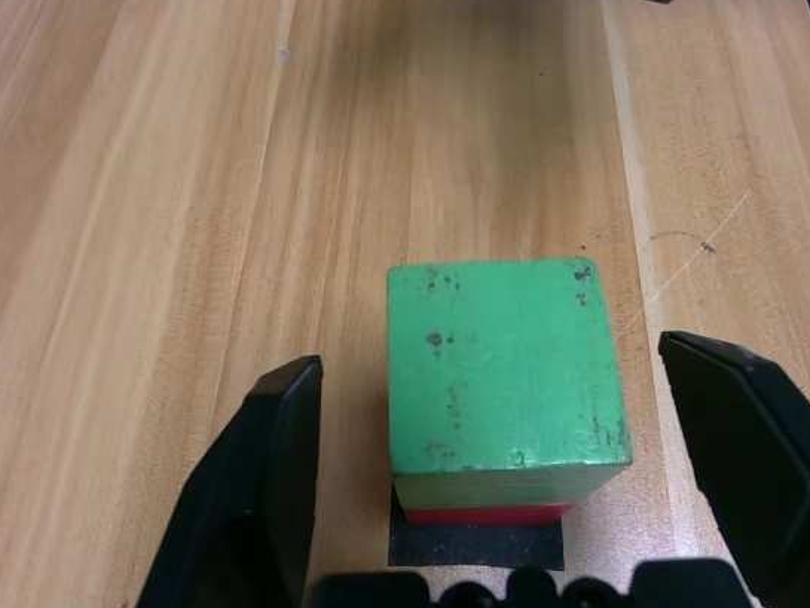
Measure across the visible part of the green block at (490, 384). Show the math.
Real size ≈ 4.1 cm
Endpoints: (390, 388), (619, 379)
Size in the image = sqrt((619 - 390)^2 + (388 - 379)^2) = 229 px
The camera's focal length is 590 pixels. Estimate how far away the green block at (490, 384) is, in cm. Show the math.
Depth = focal length * real size / size in the image = 590 * 4.1 / 229 = 10.6 cm
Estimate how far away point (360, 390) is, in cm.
18.6
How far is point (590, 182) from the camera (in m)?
0.219
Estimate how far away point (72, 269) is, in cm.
20.5
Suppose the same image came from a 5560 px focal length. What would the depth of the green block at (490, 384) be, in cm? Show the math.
Depth = focal length * real size / size in the image = 5560 * 4.1 / 229 = 99.5 cm
